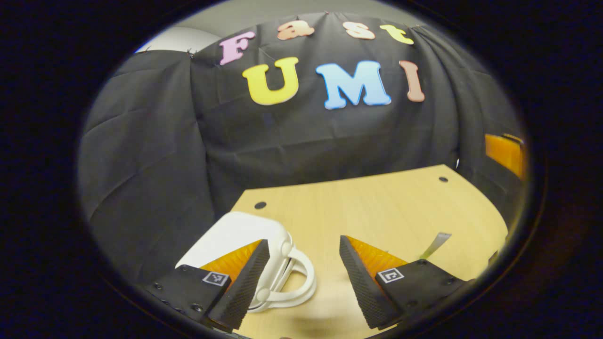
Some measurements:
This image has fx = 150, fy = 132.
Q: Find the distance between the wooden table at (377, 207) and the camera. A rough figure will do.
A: 52cm
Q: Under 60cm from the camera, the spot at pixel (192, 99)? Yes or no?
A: No
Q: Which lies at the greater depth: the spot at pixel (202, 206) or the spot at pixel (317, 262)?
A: The spot at pixel (202, 206)
